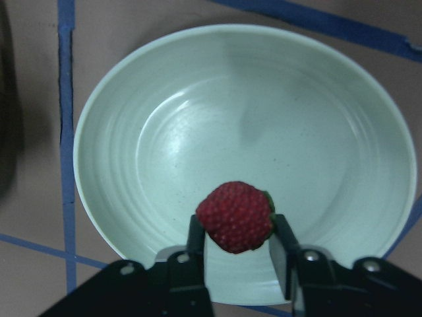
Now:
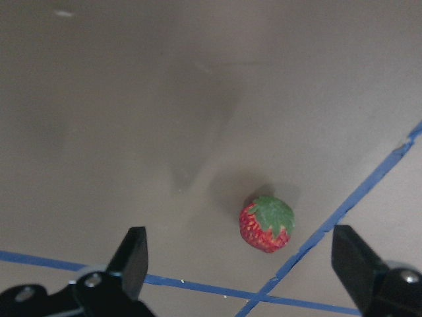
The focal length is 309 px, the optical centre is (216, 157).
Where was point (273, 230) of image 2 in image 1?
out of view
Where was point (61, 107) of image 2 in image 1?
out of view
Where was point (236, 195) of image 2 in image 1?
out of view
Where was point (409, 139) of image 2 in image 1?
out of view
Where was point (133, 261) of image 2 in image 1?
on the gripper
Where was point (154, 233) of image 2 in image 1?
out of view
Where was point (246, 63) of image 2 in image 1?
out of view
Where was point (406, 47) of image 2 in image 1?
out of view
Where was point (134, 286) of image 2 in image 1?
on the gripper
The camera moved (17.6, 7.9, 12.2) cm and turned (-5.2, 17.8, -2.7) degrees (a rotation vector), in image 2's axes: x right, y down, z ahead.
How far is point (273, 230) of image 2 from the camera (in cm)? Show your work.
Same point in image 1: out of view, so can't triangulate
Estimated depth ≈ 17.7 cm
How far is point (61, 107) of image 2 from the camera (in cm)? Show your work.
Same point in image 1: out of view, so can't triangulate
Estimated depth ≈ 14.5 cm
